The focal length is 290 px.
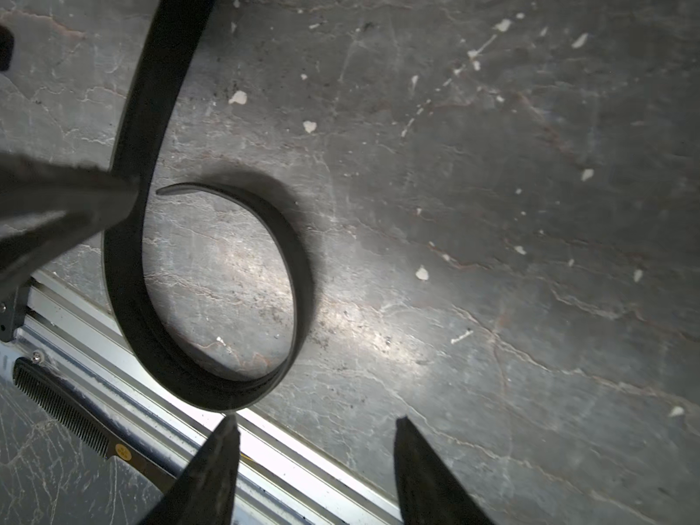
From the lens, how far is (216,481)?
6.5 centimetres

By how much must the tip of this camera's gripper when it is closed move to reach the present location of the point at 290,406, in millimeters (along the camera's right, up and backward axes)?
(-38, -54, -131)

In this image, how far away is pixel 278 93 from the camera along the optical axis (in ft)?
0.604

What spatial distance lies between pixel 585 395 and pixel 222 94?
290 mm

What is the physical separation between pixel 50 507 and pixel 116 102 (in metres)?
0.398

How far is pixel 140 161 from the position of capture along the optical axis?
195mm

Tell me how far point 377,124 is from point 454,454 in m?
0.213

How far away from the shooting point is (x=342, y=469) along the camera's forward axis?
229 millimetres

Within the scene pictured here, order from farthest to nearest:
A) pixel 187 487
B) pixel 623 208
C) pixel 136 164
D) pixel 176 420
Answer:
pixel 176 420 → pixel 136 164 → pixel 623 208 → pixel 187 487

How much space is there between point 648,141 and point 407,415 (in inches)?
7.83

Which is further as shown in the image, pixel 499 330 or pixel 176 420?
pixel 176 420

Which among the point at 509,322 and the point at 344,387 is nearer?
the point at 509,322

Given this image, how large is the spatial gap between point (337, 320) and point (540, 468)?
16.1 cm

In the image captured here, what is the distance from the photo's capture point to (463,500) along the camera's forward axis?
0.065 meters

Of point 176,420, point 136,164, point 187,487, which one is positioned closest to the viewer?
point 187,487

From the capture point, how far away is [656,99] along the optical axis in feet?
0.533

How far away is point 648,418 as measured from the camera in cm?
19.2

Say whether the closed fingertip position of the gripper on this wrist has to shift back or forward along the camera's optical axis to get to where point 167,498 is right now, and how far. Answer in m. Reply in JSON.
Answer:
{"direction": "back", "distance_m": 0.039}

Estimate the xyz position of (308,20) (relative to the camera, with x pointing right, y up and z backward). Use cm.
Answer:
(-2.5, 13.5, -17.4)

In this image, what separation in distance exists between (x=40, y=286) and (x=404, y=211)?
0.323 meters

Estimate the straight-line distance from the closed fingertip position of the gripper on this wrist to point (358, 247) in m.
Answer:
0.118

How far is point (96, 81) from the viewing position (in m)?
0.198

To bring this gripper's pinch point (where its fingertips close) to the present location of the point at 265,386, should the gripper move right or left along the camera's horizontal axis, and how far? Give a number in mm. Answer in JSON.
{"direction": "left", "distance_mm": 50}

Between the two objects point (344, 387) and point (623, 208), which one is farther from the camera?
point (344, 387)

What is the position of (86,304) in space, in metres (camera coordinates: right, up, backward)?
(-0.232, -0.035, -0.237)

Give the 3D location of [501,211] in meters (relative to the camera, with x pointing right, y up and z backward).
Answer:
(0.087, 0.028, -0.181)

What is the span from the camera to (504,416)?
8.01 inches
